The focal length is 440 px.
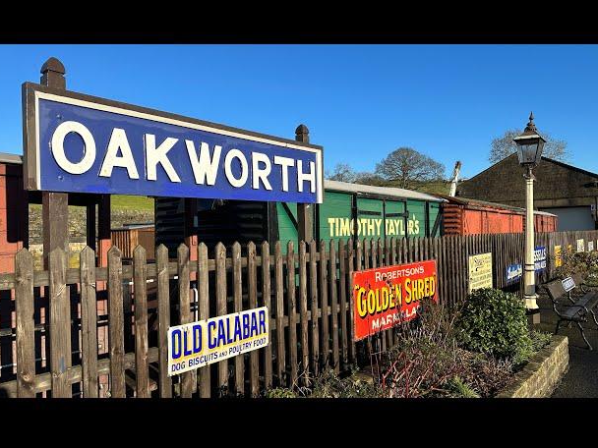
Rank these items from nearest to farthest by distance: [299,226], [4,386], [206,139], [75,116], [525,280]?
[4,386] < [75,116] < [206,139] < [299,226] < [525,280]

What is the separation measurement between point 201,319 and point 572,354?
5.89 meters

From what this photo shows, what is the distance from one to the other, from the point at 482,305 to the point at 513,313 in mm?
378

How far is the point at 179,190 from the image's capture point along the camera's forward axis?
3.78m

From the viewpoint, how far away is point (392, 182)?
52.0 meters

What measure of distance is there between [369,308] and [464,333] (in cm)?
120

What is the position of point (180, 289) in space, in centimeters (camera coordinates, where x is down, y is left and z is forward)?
(52, 94, 347)

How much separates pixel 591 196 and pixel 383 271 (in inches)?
1364

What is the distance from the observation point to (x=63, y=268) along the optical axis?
2.77 metres

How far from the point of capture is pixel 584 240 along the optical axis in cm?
1781

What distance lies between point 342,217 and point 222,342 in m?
5.19

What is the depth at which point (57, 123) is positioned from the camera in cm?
298

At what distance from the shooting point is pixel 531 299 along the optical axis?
780 cm

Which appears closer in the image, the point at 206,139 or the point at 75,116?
the point at 75,116

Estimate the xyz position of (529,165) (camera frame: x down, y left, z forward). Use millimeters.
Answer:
(-1101, -4340, 8170)

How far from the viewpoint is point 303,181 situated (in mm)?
5215

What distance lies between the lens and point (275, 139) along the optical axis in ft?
15.8

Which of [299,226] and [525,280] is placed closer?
[299,226]

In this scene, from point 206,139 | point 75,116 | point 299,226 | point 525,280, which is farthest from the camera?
point 525,280

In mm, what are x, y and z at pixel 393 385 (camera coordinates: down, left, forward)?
(1430, -839, 3854)

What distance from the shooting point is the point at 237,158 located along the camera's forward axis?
170 inches

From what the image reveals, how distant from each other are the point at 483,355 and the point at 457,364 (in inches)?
30.6

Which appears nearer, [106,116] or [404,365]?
[106,116]
